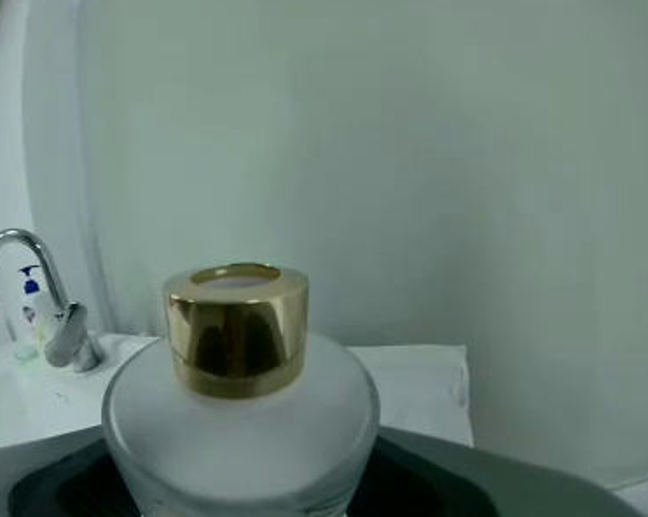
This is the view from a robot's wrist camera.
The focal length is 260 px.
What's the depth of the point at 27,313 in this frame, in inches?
Around 11.6 in.
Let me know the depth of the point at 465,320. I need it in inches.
Around 13.5 in.
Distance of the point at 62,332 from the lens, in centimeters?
Around 22.5 cm.
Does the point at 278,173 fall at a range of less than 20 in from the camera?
Yes.
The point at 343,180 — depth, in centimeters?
Around 36.3 cm.
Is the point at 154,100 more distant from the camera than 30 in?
No.
